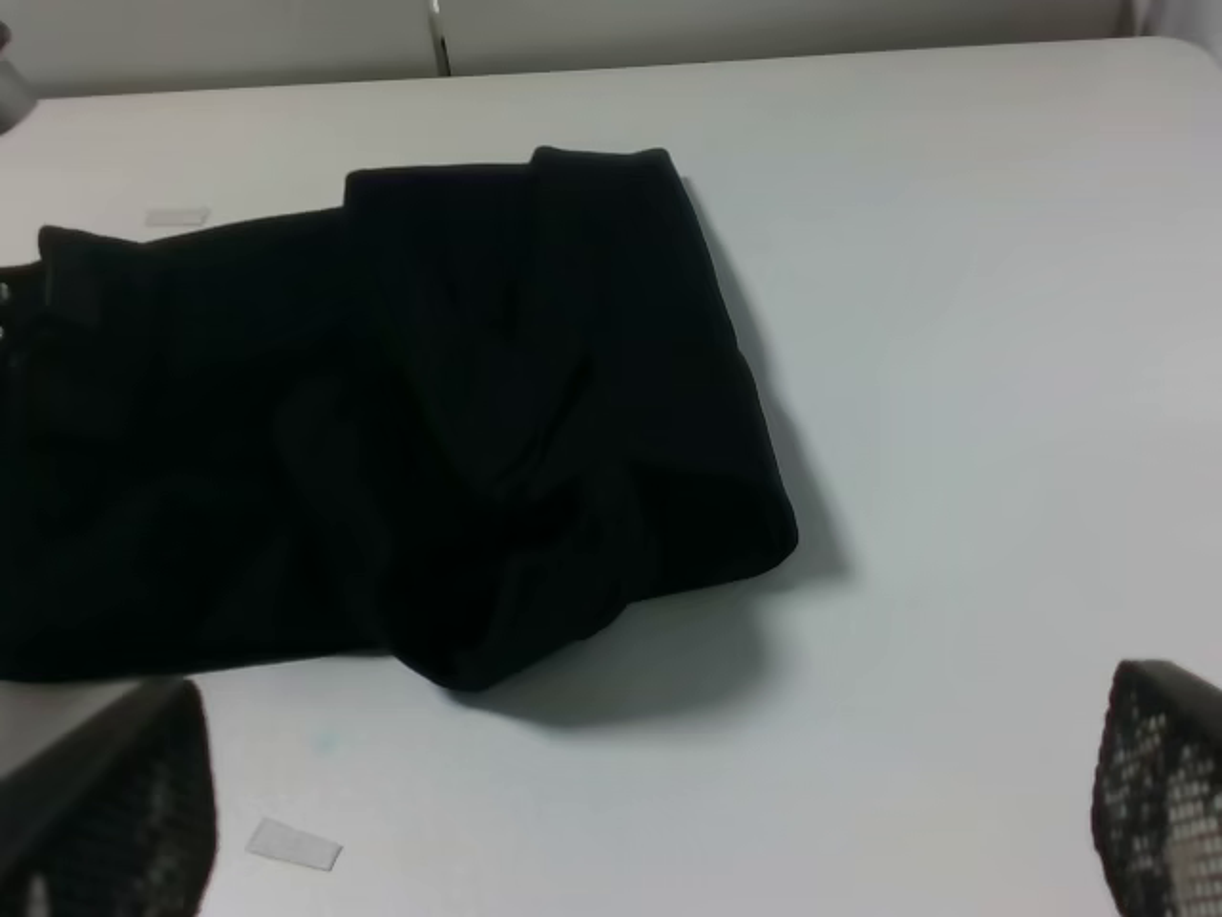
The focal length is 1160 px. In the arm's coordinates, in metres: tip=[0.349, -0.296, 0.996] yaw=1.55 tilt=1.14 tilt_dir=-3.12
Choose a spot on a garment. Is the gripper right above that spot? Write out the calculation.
Garment: pixel (440, 419)
Where the gripper would land: below the picture
Gap right in the picture ≈ -0.076 m
Gap up in the picture ≈ 0.261 m
Picture right, in the arm's axes = (cos(yaw), sin(yaw)) = (cos(1.55), sin(1.55)) = (0.021, 1.000)
Picture up, in the arm's axes = (-sin(yaw), cos(yaw)) = (-1.000, 0.021)
Move = gap right × picture right + gap up × picture up = -0.076 × (0.021, 1.000) + 0.261 × (-1.000, 0.021) = (-0.263, -0.071) m
Target = tip + move = (0.349, -0.296) + (-0.263, -0.071) = (0.086, -0.367) m
Distance to move = √((-0.263)² + (-0.071)²) = 0.272 m
Lined up (within 0.02 m)? 0.272 ≥ 0.02, so no
